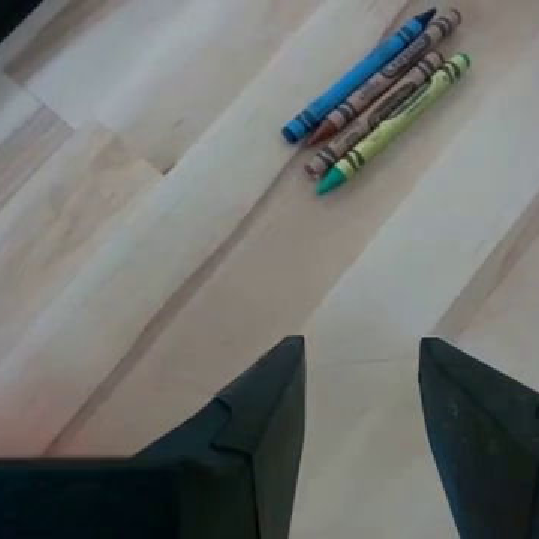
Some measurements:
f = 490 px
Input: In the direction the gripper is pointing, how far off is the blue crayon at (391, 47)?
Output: 5.6 inches
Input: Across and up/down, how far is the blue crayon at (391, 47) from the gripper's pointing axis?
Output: right 0.8 inches, then up 3.0 inches
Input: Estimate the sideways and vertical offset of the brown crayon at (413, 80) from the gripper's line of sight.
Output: right 1.2 inches, then up 2.5 inches
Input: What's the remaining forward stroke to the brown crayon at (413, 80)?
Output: 5.3 inches
